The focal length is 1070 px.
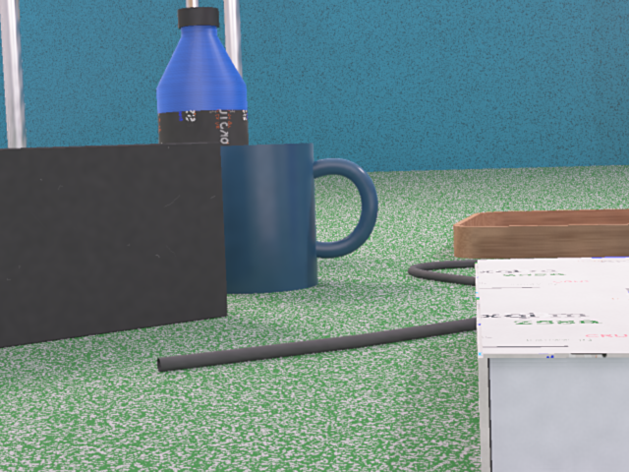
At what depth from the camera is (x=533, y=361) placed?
240 mm

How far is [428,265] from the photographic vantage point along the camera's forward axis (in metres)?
0.68

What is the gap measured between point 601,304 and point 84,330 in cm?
24.8

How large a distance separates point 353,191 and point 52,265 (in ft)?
5.18

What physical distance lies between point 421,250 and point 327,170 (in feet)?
0.70

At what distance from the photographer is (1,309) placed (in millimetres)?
449

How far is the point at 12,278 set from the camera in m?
0.45

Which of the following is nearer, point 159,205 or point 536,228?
point 159,205

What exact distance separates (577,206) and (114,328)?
91.8cm

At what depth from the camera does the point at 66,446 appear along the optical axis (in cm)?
29.1

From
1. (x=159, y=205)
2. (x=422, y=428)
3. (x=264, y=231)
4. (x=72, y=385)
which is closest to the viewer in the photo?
(x=422, y=428)

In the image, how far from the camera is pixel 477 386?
34.8cm

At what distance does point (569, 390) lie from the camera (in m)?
0.24

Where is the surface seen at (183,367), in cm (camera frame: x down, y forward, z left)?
(4.8, 39.0, 4.8)

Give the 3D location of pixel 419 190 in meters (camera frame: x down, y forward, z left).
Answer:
(-0.083, 1.955, -0.190)

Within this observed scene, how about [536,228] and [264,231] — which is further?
[536,228]

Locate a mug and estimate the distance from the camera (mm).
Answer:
(282, 215), 598 mm

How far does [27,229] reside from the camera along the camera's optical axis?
45.4 centimetres
